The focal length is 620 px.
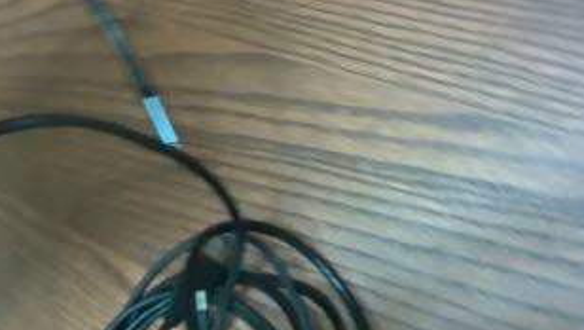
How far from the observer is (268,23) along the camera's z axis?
30.2cm

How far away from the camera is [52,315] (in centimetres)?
31.6

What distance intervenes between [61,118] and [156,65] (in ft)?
0.215

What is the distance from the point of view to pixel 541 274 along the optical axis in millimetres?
249

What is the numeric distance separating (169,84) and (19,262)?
0.134 m

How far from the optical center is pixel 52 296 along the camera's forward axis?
318mm

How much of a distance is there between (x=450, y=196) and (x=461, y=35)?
6.6 centimetres

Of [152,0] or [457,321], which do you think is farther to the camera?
[152,0]

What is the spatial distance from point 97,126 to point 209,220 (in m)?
0.087

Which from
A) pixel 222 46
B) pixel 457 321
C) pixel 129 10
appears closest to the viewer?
pixel 457 321

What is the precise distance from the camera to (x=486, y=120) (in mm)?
265

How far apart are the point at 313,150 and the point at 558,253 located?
103mm

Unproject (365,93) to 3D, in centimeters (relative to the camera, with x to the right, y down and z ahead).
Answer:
(3.0, -3.0, 28.1)

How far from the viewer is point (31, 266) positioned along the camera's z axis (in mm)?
326

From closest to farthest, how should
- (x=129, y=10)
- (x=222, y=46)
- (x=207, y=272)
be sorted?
1. (x=207, y=272)
2. (x=222, y=46)
3. (x=129, y=10)

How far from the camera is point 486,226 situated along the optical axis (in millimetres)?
258

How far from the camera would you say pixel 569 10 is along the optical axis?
0.262m

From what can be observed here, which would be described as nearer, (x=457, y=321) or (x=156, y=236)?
(x=457, y=321)

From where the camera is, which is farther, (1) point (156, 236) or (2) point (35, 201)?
(2) point (35, 201)

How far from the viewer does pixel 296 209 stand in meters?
0.283

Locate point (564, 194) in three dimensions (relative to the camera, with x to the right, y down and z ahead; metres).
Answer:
(0.099, 0.012, 0.252)

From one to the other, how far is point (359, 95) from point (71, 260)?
172 millimetres

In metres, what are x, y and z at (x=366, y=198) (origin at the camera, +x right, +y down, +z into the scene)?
(0.030, 0.015, 0.274)
